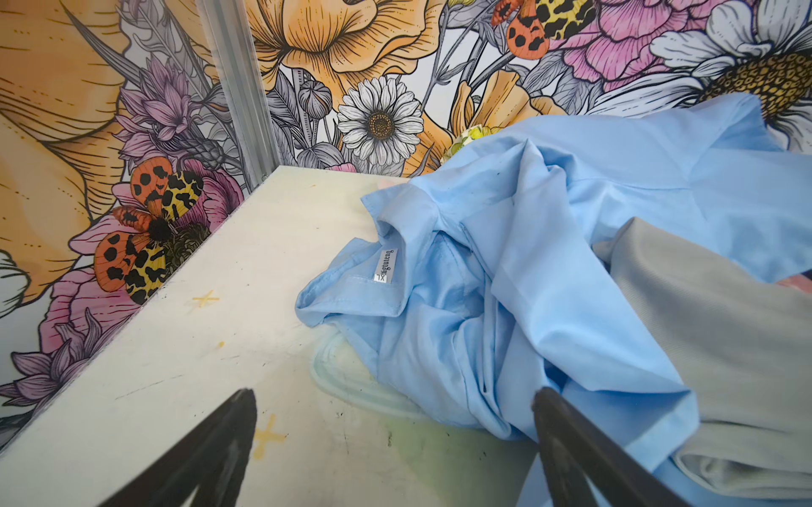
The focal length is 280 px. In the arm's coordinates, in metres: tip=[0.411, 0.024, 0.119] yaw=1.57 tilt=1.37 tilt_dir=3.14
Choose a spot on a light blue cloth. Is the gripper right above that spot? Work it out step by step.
Light blue cloth: at (461, 351)
Spot straight below the gripper: (390, 498)
Error right in the picture ≈ 0.042 m
Error up in the picture ≈ 0.055 m
Picture right, in the arm's axes = (cos(yaw), sin(yaw)) = (cos(1.57), sin(1.57)) = (0.001, 1.000)
Picture up, in the arm's axes = (-sin(yaw), cos(yaw)) = (-1.000, 0.001)
Move = error right · picture right + error up · picture up = 0.042 · (0.001, 1.000) + 0.055 · (-1.000, 0.001) = (-0.055, 0.042) m
Target = tip + move = (0.411, 0.024) + (-0.055, 0.042) = (0.356, 0.066) m
Length of the move = √((-0.055)² + 0.042²) = 0.069 m
Lined up (within 0.02 m)? 0.069 ≥ 0.02, so no
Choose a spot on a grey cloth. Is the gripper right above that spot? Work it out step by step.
Grey cloth: at (728, 324)
Spot straight below the gripper: (390, 498)
Error right in the picture ≈ 0.175 m
Error up in the picture ≈ 0.048 m
Picture right, in the arm's axes = (cos(yaw), sin(yaw)) = (cos(1.57), sin(1.57)) = (0.001, 1.000)
Picture up, in the arm's axes = (-sin(yaw), cos(yaw)) = (-1.000, 0.001)
Move = error right · picture right + error up · picture up = 0.175 · (0.001, 1.000) + 0.048 · (-1.000, 0.001) = (-0.048, 0.175) m
Target = tip + move = (0.411, 0.024) + (-0.048, 0.175) = (0.363, 0.199) m
Length of the move = √((-0.048)² + 0.175²) = 0.181 m
Lined up (within 0.02 m)? 0.181 ≥ 0.02, so no
